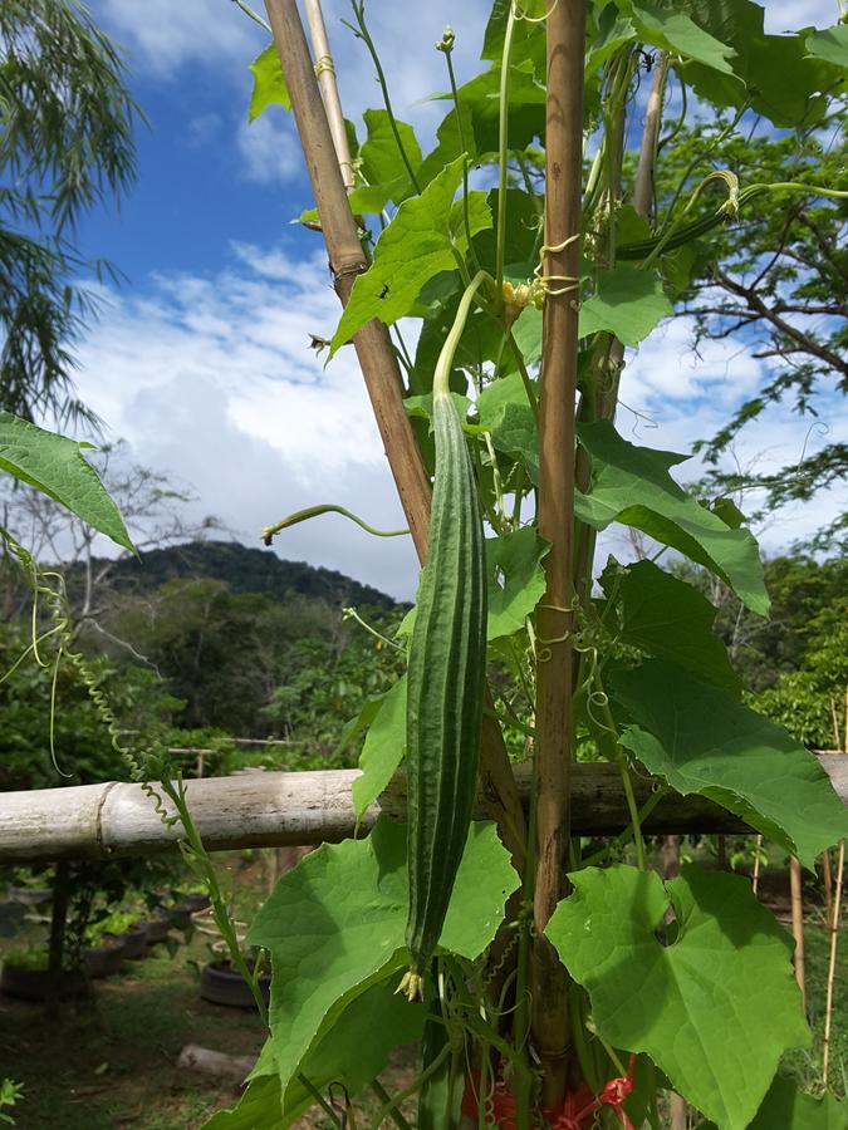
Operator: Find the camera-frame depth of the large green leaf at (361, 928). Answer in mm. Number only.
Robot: 1019
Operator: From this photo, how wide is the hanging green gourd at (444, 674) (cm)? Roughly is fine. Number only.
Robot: 4
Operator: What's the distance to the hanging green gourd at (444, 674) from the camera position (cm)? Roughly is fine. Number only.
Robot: 83
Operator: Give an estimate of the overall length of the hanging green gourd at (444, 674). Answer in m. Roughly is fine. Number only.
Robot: 0.43
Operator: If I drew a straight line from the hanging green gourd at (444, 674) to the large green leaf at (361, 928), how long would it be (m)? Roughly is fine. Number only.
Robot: 0.28
